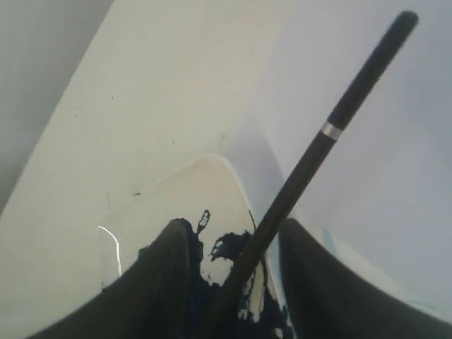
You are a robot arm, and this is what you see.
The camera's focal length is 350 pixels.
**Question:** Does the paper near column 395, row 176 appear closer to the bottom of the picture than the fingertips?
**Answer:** No.

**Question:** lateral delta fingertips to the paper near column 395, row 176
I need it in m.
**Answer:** Something like 0.086 m to the right.

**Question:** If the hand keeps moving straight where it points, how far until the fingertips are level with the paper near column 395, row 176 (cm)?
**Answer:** It's 6.2 cm.

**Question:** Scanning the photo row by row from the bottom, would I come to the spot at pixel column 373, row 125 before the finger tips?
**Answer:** No.

